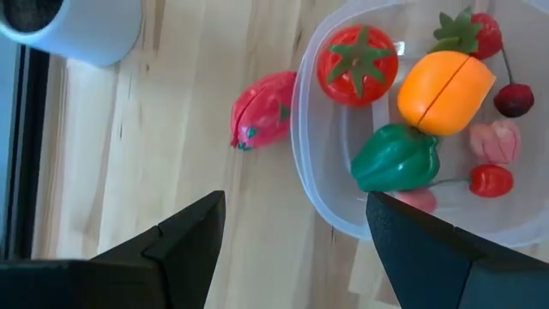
### Does dragging the red tomato at (358, 63) leftward take it away from the middle of the image?
no

### Which side of the red tomato at (358, 63) would you tap to send it toward the middle of the picture, left or right?
right

